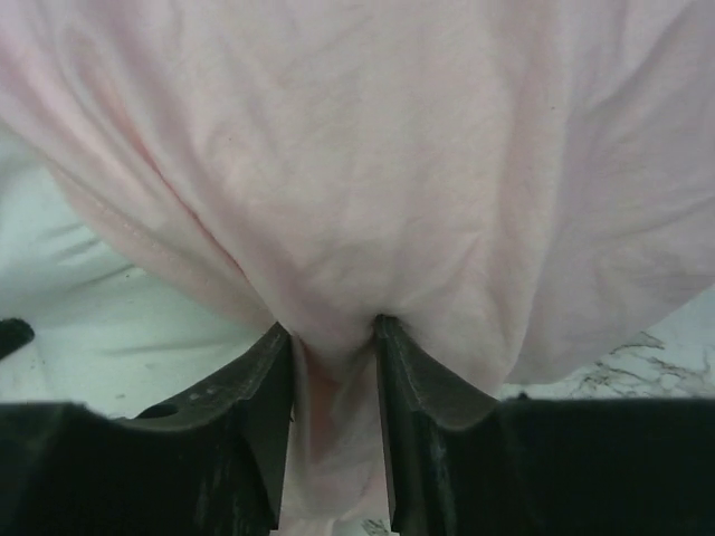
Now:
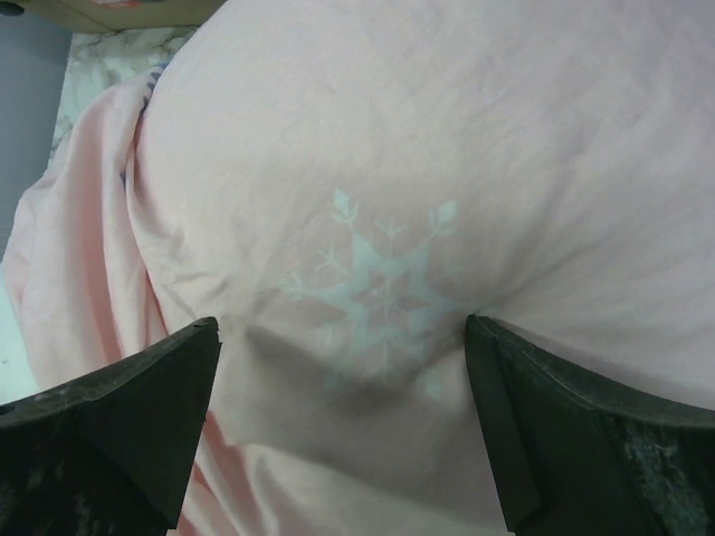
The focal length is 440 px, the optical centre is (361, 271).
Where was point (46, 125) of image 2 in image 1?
out of view
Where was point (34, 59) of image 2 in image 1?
out of view
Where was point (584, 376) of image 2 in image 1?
on the gripper
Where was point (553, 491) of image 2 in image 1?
on the gripper
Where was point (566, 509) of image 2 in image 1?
on the gripper
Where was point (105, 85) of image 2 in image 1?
out of view
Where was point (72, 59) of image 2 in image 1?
out of view
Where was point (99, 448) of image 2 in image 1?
on the gripper
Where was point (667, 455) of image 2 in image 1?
on the gripper
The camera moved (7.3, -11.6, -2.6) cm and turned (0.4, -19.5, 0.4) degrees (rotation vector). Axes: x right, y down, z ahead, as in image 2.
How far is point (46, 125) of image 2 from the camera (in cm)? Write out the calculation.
Match in image 1: out of view, so can't triangulate
Estimated depth: about 64.4 cm
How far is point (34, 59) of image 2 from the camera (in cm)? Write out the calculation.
Match in image 1: out of view, so can't triangulate
Estimated depth: about 61.5 cm
